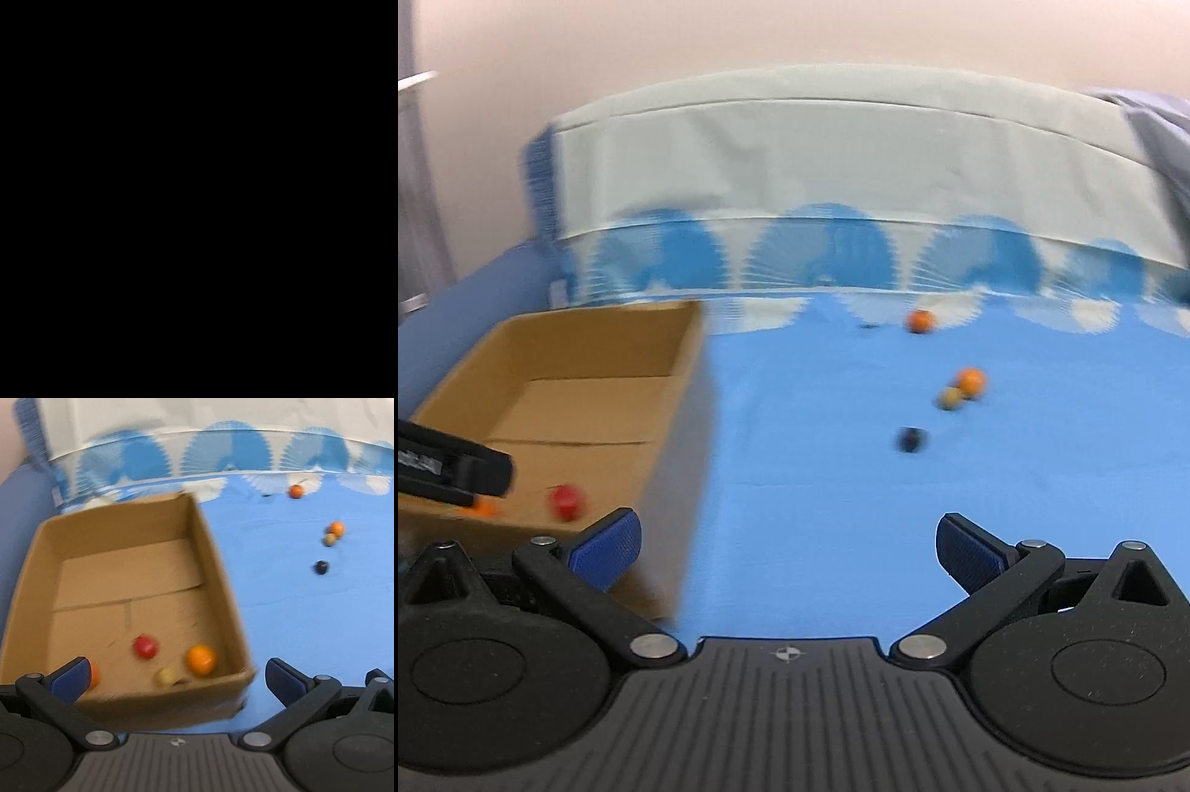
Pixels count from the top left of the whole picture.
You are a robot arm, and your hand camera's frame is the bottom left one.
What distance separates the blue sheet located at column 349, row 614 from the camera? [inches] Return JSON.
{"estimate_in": 16.4}
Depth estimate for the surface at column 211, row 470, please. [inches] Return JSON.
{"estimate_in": 27.5}
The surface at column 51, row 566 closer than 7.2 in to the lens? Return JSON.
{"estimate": false}
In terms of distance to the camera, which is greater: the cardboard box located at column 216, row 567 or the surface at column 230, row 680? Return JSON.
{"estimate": "cardboard box located at column 216, row 567"}
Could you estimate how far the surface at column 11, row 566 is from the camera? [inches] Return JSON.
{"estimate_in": 14.8}
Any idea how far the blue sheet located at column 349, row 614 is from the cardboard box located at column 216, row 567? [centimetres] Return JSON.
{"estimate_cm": 26.0}
